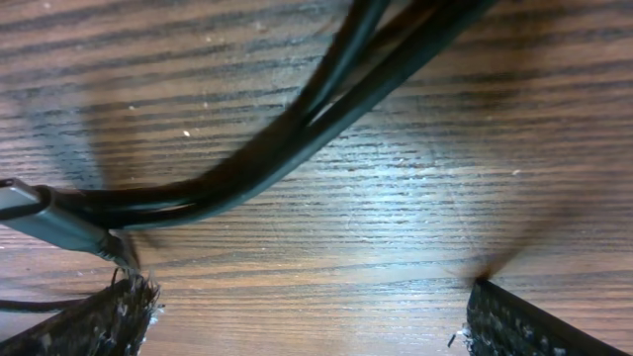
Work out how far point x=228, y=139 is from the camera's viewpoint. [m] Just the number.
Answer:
0.063
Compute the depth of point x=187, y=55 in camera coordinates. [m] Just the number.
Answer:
0.050
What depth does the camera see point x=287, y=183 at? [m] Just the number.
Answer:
0.071
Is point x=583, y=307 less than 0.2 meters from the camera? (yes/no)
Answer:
yes
